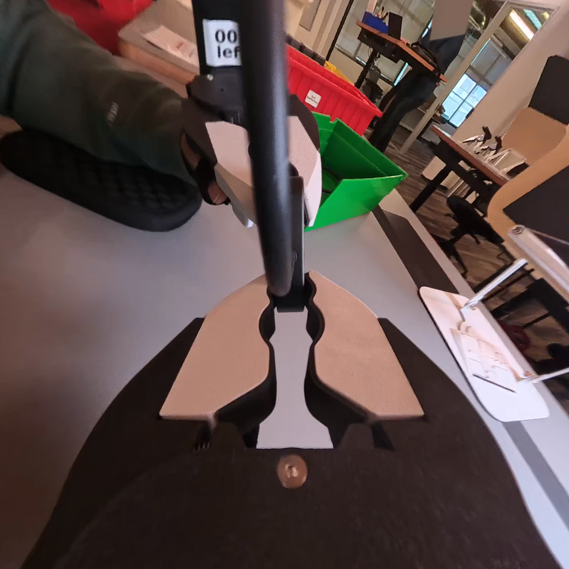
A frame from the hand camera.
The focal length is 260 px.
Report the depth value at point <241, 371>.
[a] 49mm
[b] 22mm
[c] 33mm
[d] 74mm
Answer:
d
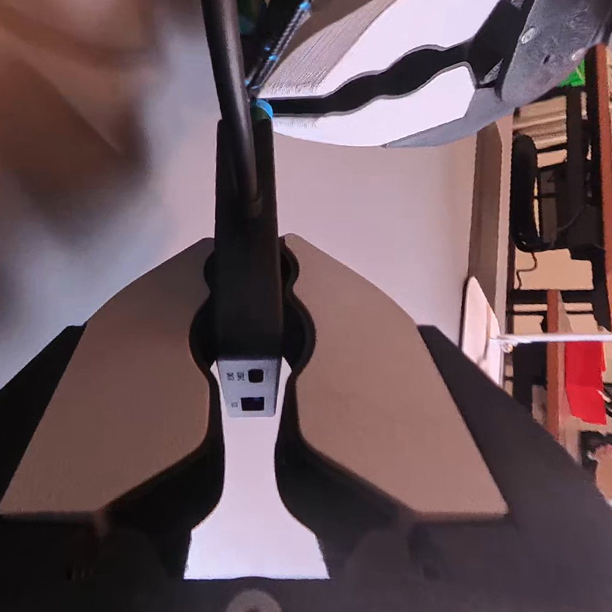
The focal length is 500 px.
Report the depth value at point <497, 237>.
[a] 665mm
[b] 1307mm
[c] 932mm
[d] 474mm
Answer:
a
